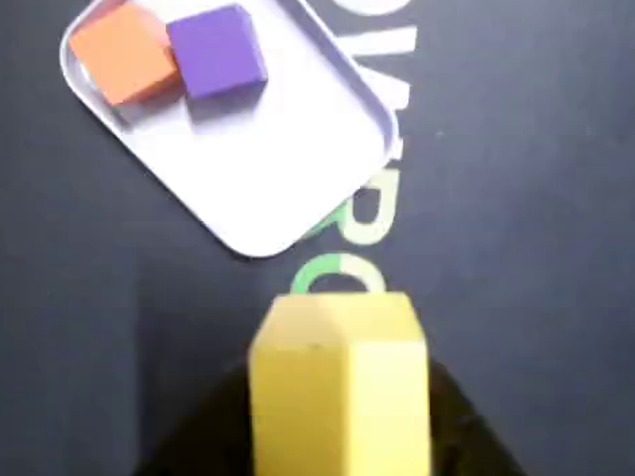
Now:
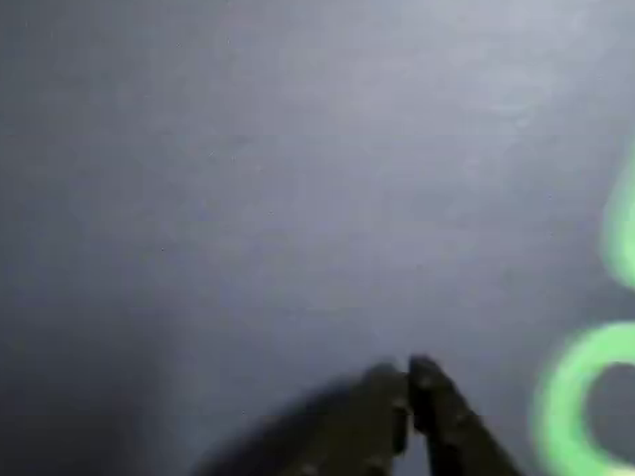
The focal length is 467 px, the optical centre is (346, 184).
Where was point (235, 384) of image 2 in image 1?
[107, 452]
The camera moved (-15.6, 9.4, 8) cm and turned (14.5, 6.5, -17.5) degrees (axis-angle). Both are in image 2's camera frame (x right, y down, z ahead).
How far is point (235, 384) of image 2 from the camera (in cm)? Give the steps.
Same point in image 1: (107, 452)
Lens distortion: small
Corrected for the turn = (107, 452) rotated by (-14.5, -6.5, 17.5) degrees = (-134, 545)
Disparity in x = -134 − 235 = -369 px
Pixels from centre = -134 − 346 = -480 px
Depth = (focal length × move right − pixels from centre × move ahead) ÷ disparity = (467 × (-15.6) − (-480) × 8) ÷ (-369) = (-7285.2 − (-3840)) ÷ (-369) = -3445.2 ÷ (-369) = 9.3 cm
